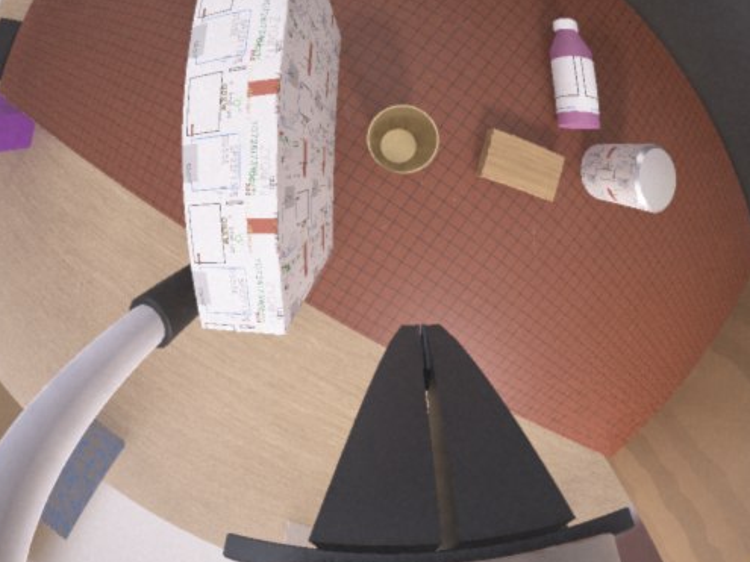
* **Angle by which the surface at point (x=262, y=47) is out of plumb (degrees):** 90°
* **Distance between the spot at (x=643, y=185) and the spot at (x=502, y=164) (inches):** 6.2 in
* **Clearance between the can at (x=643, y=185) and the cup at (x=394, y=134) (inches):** 8.0 in
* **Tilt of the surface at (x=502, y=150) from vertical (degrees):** 90°
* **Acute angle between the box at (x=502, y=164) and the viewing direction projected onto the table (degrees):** 81°
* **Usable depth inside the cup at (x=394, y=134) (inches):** 3.1 in
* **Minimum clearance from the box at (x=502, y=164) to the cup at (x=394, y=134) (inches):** 2.7 in
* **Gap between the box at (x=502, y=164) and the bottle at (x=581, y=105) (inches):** 1.4 in
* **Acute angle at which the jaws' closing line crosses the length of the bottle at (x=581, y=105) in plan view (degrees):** 85°
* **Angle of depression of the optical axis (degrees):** 70°
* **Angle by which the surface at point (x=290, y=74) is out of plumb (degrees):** 0°
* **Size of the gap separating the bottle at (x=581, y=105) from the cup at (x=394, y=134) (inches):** 6.5 in
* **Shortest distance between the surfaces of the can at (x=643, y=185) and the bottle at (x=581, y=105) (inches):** 0.9 in
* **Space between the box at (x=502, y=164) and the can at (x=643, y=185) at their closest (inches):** 1.5 in
